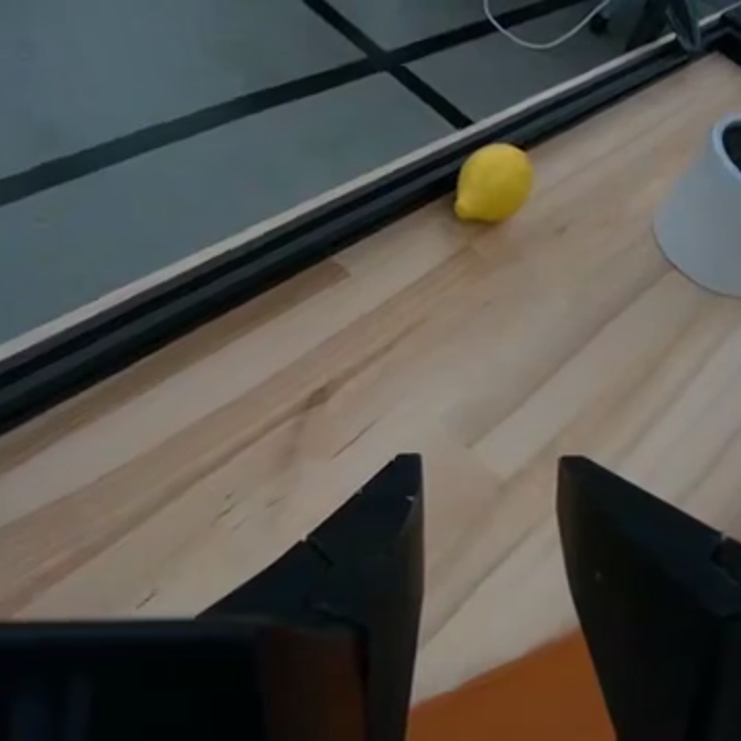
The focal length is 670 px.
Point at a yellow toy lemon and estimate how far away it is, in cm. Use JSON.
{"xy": [495, 186], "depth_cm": 39.8}
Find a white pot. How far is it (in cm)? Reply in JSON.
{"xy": [737, 233], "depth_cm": 40.1}
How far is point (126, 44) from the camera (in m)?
1.770
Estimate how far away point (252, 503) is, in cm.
28.5
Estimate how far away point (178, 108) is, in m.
1.677
